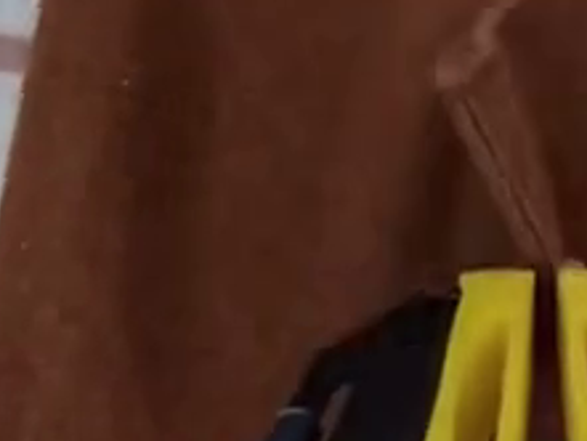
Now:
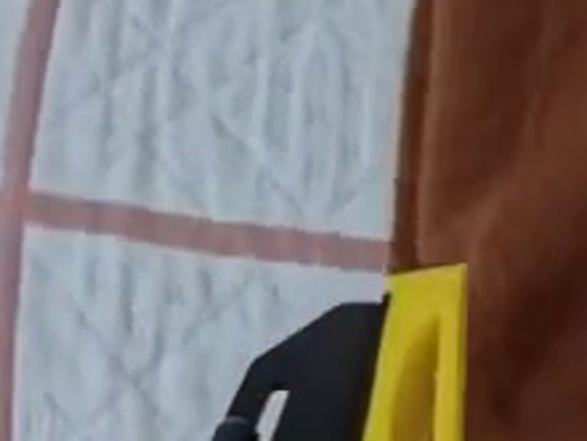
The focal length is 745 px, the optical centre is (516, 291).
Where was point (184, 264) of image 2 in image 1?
out of view
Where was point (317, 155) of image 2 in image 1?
out of view
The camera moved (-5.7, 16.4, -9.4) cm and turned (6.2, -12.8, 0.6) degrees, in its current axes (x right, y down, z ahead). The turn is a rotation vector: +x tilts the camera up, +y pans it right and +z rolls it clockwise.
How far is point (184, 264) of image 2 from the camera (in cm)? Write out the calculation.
Same point in image 1: out of view, so can't triangulate
Depth ≈ 25.3 cm
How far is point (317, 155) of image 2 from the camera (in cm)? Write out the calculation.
Same point in image 1: out of view, so can't triangulate
Depth ≈ 27.4 cm
